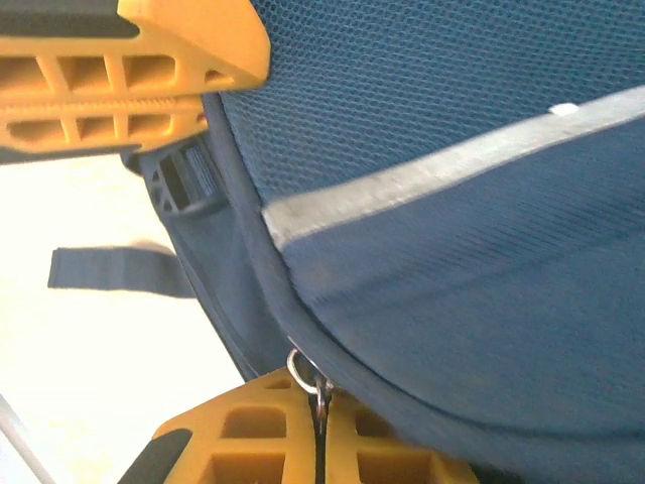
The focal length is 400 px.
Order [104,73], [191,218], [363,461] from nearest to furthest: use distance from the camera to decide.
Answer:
[363,461] → [104,73] → [191,218]

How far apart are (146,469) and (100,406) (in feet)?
0.67

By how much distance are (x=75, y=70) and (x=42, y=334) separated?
0.23m

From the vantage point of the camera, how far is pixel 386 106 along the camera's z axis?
0.09 m

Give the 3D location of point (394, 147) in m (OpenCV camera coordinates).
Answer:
(0.016, -0.020, 0.087)

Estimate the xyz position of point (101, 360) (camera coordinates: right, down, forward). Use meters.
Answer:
(-0.126, 0.069, 0.226)

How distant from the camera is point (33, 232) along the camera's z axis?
10.30 inches

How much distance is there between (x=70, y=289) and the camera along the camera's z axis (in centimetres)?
24.3

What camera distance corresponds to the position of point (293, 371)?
0.08 m

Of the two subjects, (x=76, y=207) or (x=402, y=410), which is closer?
(x=402, y=410)

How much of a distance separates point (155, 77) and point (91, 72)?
12 mm

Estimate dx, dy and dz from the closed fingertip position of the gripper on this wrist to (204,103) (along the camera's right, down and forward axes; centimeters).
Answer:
(-2.9, -6.7, 0.1)

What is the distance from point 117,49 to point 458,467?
8.8cm

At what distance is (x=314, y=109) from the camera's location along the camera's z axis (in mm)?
92

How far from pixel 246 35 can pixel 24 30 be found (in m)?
0.04

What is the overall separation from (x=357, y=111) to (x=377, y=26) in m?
0.02

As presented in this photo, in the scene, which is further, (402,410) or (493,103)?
(493,103)

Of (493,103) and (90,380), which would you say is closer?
(493,103)

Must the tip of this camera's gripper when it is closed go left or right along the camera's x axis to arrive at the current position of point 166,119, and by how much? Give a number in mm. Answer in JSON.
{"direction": "left", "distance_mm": 41}

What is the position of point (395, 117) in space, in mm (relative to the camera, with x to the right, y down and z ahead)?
(17, -27, 88)

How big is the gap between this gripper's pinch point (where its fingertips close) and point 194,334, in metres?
0.14

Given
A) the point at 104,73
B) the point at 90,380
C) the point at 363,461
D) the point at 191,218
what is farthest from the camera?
the point at 90,380

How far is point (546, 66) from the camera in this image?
8.6 cm

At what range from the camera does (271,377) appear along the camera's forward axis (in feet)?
0.27

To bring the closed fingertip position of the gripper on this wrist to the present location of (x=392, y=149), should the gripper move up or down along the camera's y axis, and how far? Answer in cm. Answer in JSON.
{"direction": "up", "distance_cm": 5.3}

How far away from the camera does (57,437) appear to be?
227 mm

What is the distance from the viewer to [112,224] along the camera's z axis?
9.51 inches
